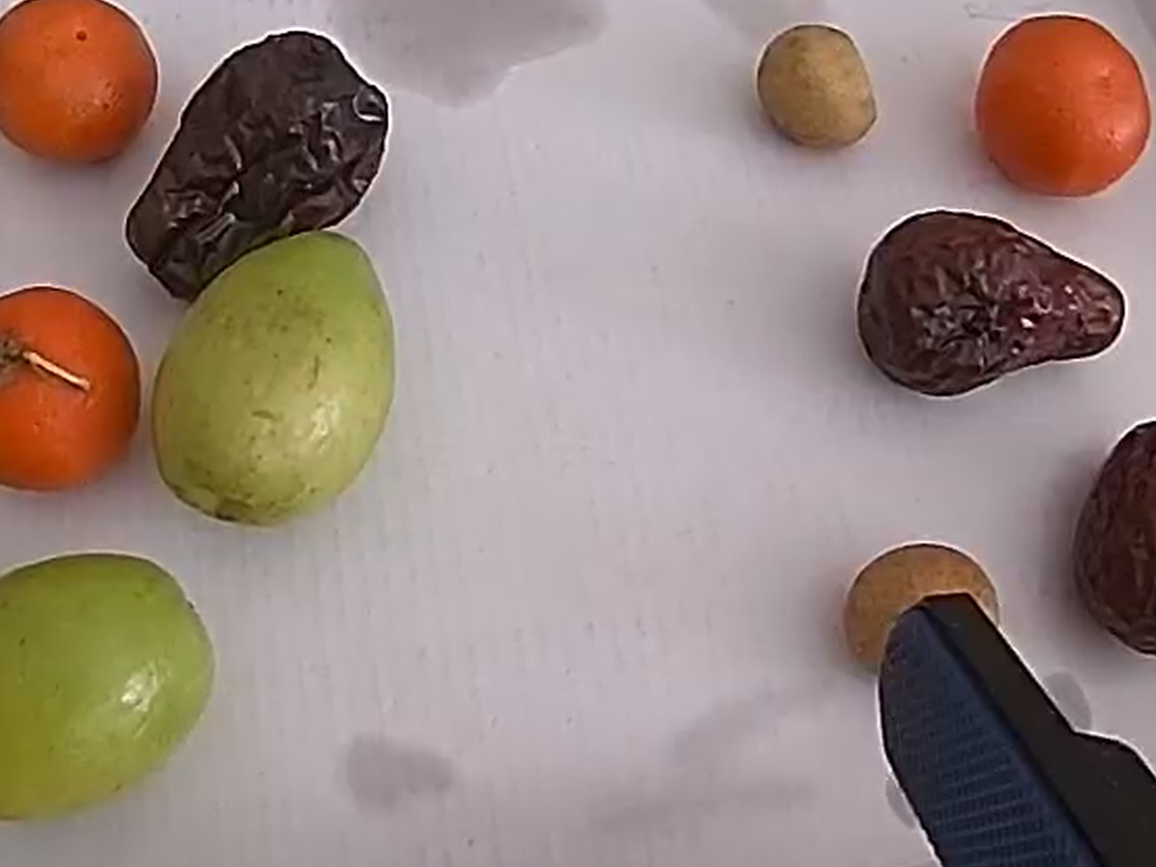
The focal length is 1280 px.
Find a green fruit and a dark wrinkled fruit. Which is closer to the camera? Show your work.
Green fruit: at (277, 378), depth ~ 19.9 cm
Dark wrinkled fruit: at (277, 144), depth ~ 23.1 cm
Comparison: 19.9 < 23.1
Answer: green fruit
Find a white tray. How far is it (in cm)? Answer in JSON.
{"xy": [542, 697], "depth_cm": 20.7}
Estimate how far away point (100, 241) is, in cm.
25.3
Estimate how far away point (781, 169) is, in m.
0.260
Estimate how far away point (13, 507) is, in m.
0.225
